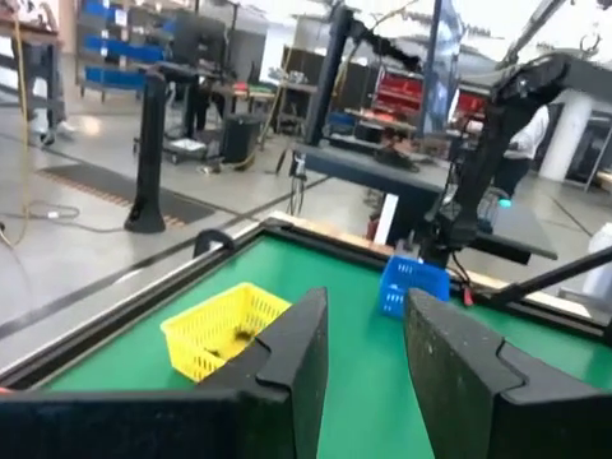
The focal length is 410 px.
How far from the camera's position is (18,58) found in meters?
3.031

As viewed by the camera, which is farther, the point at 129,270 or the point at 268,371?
the point at 129,270

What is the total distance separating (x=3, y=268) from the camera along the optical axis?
6.830 ft

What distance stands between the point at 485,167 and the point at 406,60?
0.778 meters

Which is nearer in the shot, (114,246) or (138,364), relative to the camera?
(138,364)

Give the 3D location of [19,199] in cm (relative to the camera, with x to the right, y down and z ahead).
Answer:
(-188.7, -19.7, 282.6)

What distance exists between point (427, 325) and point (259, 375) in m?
0.039

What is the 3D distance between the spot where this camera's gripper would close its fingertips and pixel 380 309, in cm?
60.1

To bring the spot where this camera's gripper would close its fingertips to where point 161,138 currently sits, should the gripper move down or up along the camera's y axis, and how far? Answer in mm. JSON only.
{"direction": "up", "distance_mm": 601}

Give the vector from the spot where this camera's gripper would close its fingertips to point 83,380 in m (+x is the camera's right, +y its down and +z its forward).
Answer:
(-0.244, 0.135, 0.324)

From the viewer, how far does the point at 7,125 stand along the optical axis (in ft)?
13.872

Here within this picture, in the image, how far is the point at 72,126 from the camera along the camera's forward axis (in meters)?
4.750

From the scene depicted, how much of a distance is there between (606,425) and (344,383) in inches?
19.37

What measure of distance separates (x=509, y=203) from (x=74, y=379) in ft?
4.857

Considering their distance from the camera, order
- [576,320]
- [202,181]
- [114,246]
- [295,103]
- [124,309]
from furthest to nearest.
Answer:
[295,103]
[202,181]
[114,246]
[576,320]
[124,309]

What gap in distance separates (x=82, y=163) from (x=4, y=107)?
1.586 metres

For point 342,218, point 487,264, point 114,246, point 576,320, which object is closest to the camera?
point 576,320

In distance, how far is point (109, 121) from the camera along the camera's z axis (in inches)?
205.29

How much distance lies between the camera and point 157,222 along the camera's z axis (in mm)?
2808

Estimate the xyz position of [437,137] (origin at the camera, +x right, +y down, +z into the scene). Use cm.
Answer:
(42.4, -29.6, 130.2)

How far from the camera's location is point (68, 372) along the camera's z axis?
1.437 feet

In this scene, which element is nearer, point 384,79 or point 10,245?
point 10,245

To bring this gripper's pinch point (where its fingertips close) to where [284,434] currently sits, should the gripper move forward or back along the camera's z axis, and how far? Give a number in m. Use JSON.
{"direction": "back", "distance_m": 0.056}

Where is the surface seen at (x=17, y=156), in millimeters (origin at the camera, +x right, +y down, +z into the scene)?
(-2418, -615, 3593)

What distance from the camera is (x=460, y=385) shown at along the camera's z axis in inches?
2.72

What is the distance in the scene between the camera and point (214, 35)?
398.0 cm

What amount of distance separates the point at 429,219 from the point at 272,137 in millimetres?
5199
